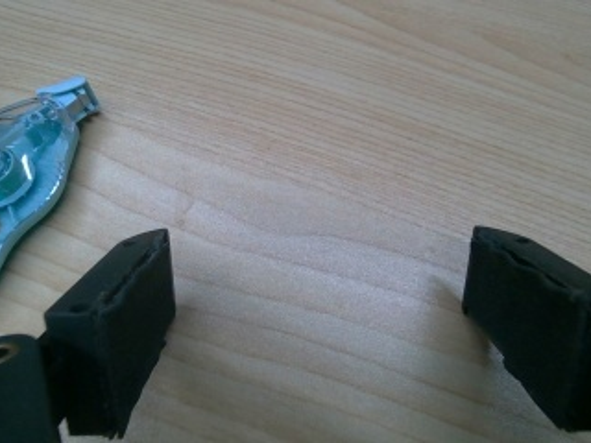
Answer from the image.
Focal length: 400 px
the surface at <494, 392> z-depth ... 4 inches
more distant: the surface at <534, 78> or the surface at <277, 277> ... The surface at <534, 78>
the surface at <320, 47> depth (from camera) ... 6 inches
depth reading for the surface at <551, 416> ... 3 inches
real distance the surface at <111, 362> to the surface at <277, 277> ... 2 inches
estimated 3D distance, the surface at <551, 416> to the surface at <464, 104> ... 4 inches
